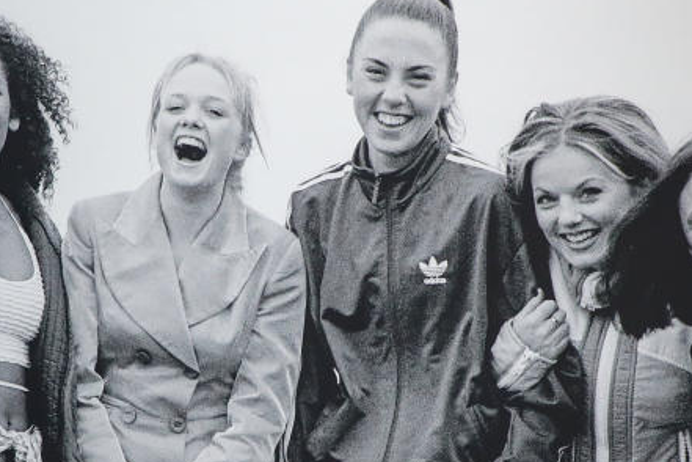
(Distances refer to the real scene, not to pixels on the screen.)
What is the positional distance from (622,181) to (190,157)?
0.72 meters

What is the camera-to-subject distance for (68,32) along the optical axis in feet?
5.45

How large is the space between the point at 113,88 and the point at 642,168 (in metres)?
0.90

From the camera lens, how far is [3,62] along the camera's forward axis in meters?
1.66

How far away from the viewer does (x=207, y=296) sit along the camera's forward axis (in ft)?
5.70

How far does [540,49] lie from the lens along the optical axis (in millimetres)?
1671

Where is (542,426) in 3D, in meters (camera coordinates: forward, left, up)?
(1.77, -0.33, -0.33)

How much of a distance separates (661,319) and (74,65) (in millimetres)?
1082

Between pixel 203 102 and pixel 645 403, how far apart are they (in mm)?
900

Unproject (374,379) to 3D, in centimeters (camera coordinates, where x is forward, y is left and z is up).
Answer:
(175, -4, -25)

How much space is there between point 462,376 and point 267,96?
1.89ft

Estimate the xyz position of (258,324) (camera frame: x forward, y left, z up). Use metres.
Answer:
(1.75, 0.15, -0.16)

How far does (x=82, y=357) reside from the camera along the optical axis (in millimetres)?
1754

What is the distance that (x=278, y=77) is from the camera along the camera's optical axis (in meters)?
1.68

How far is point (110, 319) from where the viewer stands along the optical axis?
175 cm

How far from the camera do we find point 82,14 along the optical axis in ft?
5.44

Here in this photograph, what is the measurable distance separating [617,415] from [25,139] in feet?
3.67

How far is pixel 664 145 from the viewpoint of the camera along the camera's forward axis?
1702 millimetres
